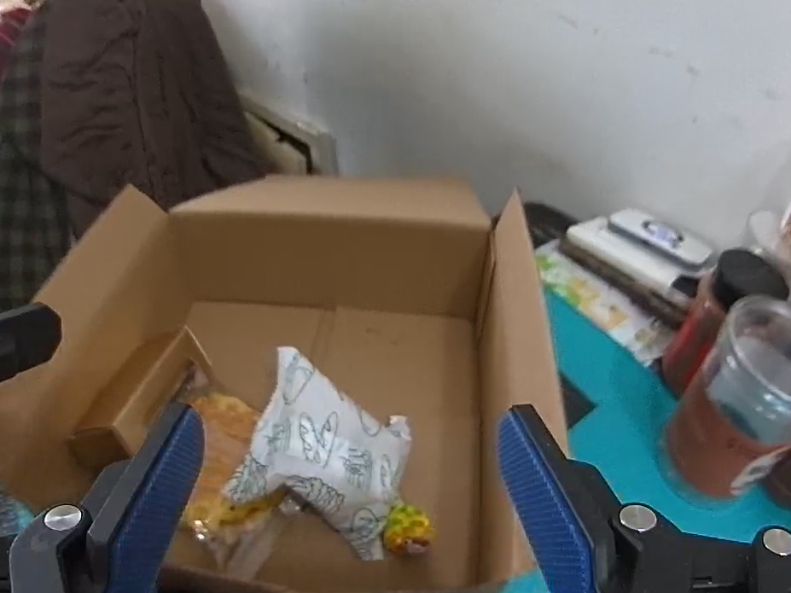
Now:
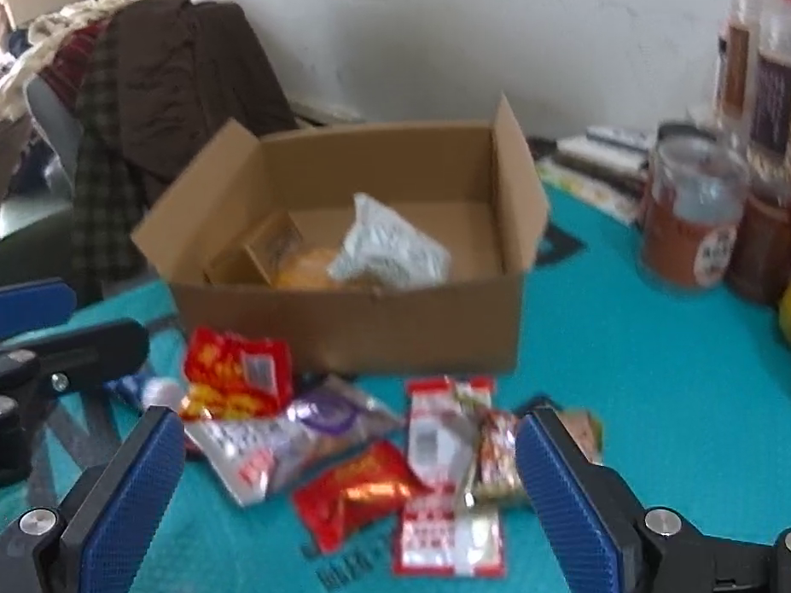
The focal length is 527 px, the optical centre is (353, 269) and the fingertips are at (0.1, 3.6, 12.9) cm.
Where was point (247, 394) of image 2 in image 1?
out of view
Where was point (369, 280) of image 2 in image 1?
[284, 496]
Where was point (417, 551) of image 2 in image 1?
out of view
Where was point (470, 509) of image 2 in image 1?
out of view
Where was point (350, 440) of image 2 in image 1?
out of view
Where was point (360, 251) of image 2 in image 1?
[274, 459]
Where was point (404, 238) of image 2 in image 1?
[340, 437]
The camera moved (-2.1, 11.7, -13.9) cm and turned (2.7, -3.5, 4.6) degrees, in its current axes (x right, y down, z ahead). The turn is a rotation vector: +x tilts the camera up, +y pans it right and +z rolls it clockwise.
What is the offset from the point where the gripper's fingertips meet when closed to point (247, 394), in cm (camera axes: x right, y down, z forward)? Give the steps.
Match in image 1: out of view, so can't triangulate
Depth by eye: about 32.9 cm
Right of the camera: about -6.9 cm
Down from the camera: about 8.1 cm
Offset = (right, down, depth) - fingertips = (-6.9, 8.1, 32.9) - (0.1, 3.6, 12.9) = (-7.0, 4.5, 20.0) cm
Between the fingers? no
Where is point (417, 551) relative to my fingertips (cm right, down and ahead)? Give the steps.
Match in image 1: out of view, so can't triangulate
Depth by eye: about 24.9 cm
Right of the camera: about 3.4 cm
Down from the camera: about 14.9 cm
Offset = (right, down, depth) - fingertips = (3.4, 14.9, 24.9) - (0.1, 3.6, 12.9) = (3.3, 11.3, 12.0) cm
Between the fingers? no
